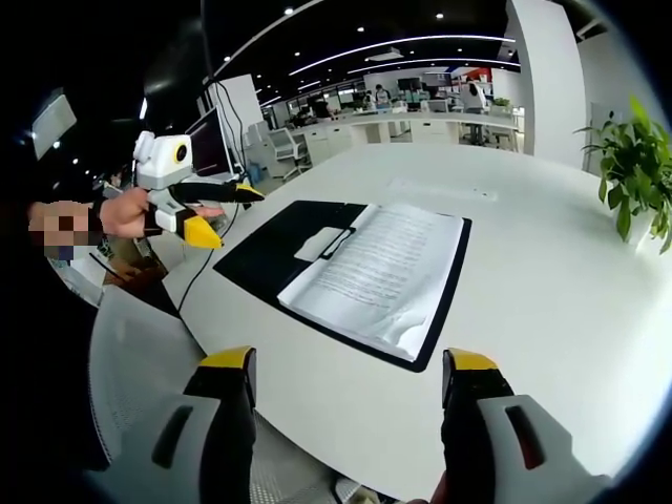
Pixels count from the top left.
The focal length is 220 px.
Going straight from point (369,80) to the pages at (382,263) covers 615.6 cm.
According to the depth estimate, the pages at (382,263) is 33.5 cm from the camera.
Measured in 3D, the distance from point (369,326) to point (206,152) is 76.6 cm.
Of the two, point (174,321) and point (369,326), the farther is point (174,321).
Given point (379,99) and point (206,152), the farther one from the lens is point (379,99).
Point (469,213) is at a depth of 40.6 cm.
